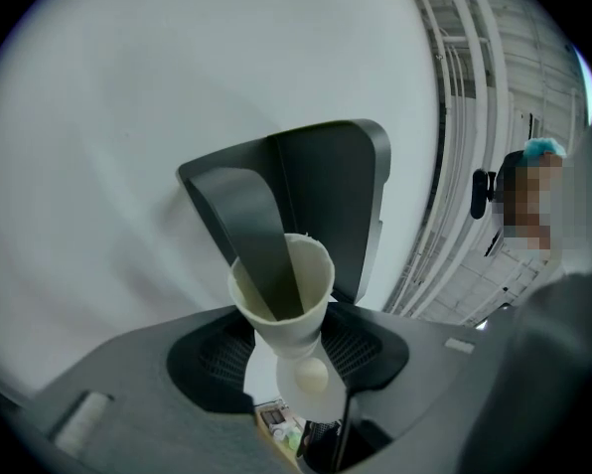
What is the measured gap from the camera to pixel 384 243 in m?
0.548

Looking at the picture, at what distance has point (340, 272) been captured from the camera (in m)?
0.147

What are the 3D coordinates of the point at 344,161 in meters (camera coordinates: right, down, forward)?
(0.029, -0.045, 0.082)

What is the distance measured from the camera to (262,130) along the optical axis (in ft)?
0.394

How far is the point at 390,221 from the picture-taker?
0.491 metres

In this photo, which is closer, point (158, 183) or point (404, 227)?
point (158, 183)

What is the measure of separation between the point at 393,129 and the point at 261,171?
1.231ft

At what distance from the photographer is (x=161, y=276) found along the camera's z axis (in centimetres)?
10.9

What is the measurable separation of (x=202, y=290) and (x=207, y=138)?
14.9cm

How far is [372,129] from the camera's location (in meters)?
0.063

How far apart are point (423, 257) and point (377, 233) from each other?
2.199 meters

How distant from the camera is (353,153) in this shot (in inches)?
2.91

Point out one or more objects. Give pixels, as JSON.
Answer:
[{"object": "bare cardboard core", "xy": [291, 336]}]

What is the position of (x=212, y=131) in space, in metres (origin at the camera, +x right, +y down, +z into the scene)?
(-0.067, -0.085, 0.095)

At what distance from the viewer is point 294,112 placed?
0.131 m

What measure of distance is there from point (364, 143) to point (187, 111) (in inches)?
4.99

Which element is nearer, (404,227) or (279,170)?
(279,170)

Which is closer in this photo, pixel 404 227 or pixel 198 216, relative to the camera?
pixel 198 216
